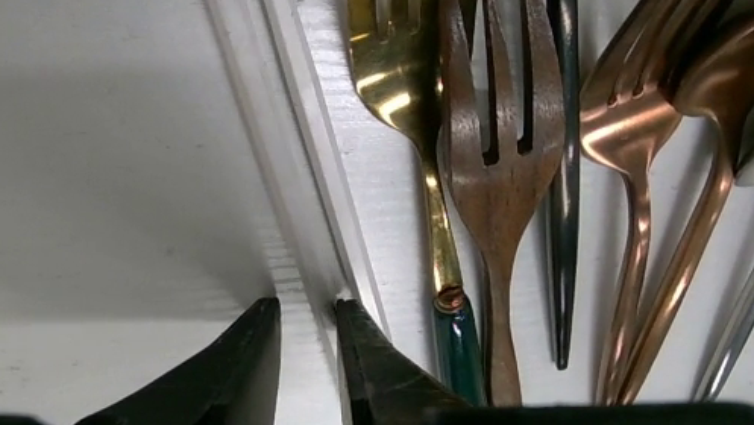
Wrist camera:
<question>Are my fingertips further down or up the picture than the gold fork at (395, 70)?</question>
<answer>down</answer>
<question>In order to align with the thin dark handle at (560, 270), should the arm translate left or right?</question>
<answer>right</answer>
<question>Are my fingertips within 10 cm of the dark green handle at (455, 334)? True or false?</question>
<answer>true</answer>
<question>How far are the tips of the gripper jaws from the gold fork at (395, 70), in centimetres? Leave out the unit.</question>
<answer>6.5</answer>
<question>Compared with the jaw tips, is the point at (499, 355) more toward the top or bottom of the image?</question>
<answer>bottom</answer>
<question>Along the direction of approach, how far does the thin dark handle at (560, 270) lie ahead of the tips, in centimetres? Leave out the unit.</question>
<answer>1.4</answer>
